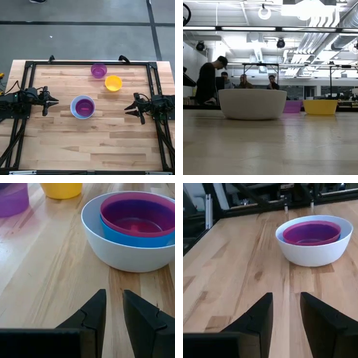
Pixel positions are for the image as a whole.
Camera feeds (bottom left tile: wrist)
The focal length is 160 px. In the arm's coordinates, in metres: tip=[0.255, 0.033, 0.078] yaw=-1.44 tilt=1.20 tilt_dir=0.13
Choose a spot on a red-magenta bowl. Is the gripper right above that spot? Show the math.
Red-magenta bowl: pixel (141, 216)
Spot straight below the gripper: (111, 346)
Gap right in the image: about 0.062 m
Gap up in the image: about 0.210 m
Image right, in the arm's axes = (cos(yaw), sin(yaw)) = (cos(-1.44), sin(-1.44)) = (0.130, -0.991)
Image up, in the arm's axes = (-sin(yaw), cos(yaw)) = (0.991, 0.130)
Move = gap right * image right + gap up * image up = 0.062 * (0.130, -0.991) + 0.210 * (0.991, 0.130) = (0.216, -0.034) m
New position = tip + move = (0.255, 0.033) + (0.216, -0.034) = (0.471, -0.001) m
Distance to move = sqrt(0.216^2 + (-0.034)^2) = 0.219 m
Lined up (within 0.02 m)? 0.219 >= 0.02, so no
